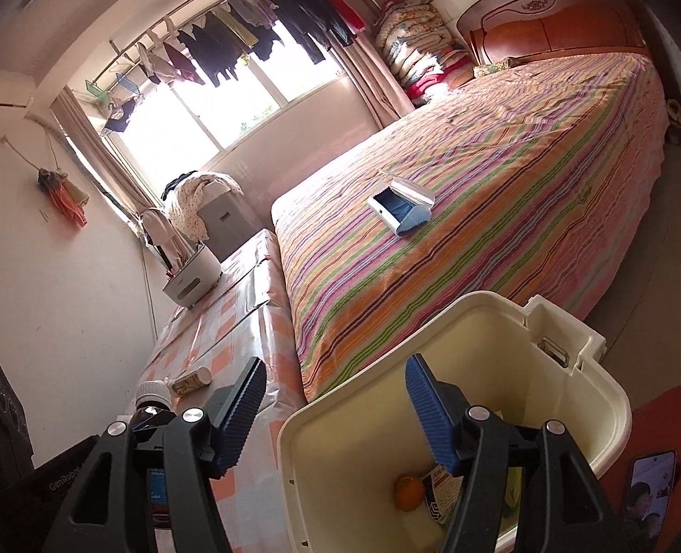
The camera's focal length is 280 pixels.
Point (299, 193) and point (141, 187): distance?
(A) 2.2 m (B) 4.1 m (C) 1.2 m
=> (C) 1.2 m
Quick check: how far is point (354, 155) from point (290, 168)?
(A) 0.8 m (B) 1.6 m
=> (B) 1.6 m
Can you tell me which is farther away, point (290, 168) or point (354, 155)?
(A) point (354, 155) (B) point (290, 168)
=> (B) point (290, 168)
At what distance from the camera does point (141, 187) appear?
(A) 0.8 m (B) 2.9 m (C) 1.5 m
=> (C) 1.5 m
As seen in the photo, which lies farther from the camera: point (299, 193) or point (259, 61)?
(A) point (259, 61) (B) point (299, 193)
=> (A) point (259, 61)
